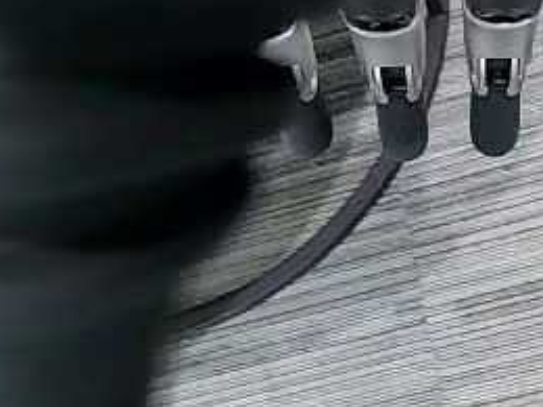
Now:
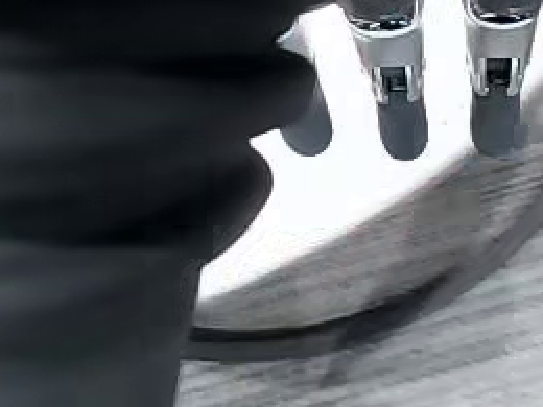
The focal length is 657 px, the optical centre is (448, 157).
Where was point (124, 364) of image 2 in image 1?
on the gripper
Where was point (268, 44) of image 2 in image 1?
on the gripper
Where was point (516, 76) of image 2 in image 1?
on the gripper
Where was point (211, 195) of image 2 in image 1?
on the gripper
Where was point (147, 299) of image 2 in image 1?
on the gripper
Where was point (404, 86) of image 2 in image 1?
on the gripper
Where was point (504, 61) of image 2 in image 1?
on the gripper
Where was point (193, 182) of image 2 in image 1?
on the gripper
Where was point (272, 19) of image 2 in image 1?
on the gripper
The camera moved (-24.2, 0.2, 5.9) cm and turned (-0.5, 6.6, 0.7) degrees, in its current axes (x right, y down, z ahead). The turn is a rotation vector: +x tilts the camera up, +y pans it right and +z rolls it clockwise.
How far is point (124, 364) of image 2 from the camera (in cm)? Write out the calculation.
Same point in image 1: it moves with the camera, so can't triangulate
Depth by eye ~ 6.3 cm
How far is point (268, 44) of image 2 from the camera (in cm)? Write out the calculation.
Same point in image 1: it moves with the camera, so can't triangulate
Depth by eye ~ 6.6 cm
